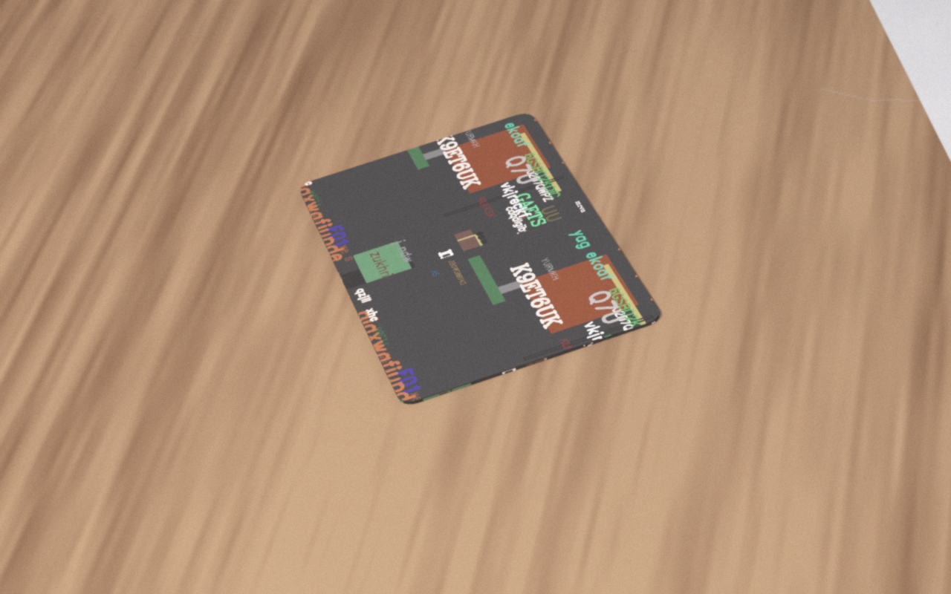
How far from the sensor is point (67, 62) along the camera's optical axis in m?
0.638

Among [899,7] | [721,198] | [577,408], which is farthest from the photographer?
[899,7]

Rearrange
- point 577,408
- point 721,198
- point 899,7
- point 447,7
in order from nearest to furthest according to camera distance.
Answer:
1. point 577,408
2. point 721,198
3. point 899,7
4. point 447,7

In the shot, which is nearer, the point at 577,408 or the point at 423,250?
the point at 577,408

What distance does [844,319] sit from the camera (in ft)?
1.649

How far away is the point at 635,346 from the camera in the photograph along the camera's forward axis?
50.8 cm

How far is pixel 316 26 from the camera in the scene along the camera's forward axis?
0.630m

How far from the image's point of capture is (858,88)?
0.566 meters

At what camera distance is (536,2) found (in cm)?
62.0

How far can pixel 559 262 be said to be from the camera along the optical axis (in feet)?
1.748

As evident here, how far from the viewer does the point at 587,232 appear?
539mm

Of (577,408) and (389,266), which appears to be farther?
(389,266)

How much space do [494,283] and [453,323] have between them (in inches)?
0.56

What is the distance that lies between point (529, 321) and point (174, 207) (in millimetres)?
99

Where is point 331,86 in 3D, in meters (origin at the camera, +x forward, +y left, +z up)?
(0.606, 0.033, 0.048)

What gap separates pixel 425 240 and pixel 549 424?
70 mm

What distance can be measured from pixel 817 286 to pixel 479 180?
8.6 cm

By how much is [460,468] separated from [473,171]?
9.7cm

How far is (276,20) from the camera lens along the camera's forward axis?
0.636m

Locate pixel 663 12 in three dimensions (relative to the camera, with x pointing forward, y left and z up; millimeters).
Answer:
(606, -43, 65)

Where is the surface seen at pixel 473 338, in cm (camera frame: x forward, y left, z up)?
(51.8, 0.0, -0.8)

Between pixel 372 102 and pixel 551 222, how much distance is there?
0.072m

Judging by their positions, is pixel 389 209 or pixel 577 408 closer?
pixel 577 408
